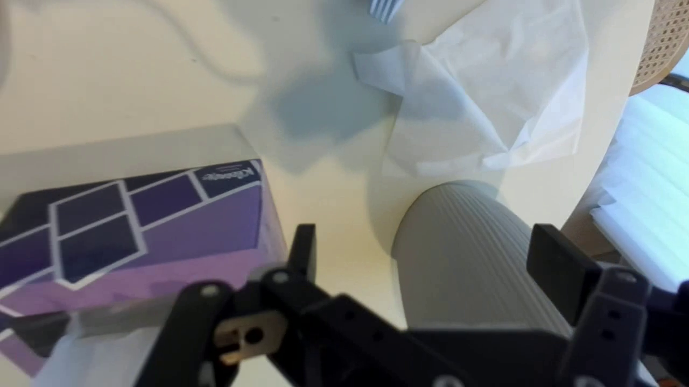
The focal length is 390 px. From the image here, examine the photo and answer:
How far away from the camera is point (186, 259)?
287 mm

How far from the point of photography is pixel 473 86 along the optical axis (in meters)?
0.360

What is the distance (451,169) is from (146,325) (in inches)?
12.62

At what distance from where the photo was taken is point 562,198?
47.3 cm

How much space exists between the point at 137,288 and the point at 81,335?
0.067m

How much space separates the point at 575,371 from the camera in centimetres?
7.2

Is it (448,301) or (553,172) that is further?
(553,172)

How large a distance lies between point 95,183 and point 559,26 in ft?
1.453

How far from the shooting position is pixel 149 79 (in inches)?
12.72

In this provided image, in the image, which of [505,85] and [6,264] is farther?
[505,85]

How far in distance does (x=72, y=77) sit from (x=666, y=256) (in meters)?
1.605

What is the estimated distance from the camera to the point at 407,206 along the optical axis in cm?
44.6

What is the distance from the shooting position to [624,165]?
1384mm

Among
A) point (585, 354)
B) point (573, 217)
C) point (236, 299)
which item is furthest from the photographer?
point (573, 217)

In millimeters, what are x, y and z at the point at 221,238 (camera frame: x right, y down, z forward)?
(-96, 34, 299)

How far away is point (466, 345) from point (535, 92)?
34.9 centimetres

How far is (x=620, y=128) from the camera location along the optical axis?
1354mm

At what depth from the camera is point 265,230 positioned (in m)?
0.327

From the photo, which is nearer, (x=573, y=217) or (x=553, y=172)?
(x=553, y=172)

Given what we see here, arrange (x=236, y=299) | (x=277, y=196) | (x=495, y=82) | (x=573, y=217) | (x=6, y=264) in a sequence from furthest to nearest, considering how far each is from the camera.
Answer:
1. (x=573, y=217)
2. (x=277, y=196)
3. (x=495, y=82)
4. (x=6, y=264)
5. (x=236, y=299)

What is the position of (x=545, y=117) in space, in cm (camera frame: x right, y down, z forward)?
(19.8, -7.7, 39.6)

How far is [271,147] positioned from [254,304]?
280 millimetres

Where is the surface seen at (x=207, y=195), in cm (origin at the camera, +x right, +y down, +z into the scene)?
(-12.2, 0.1, 34.3)
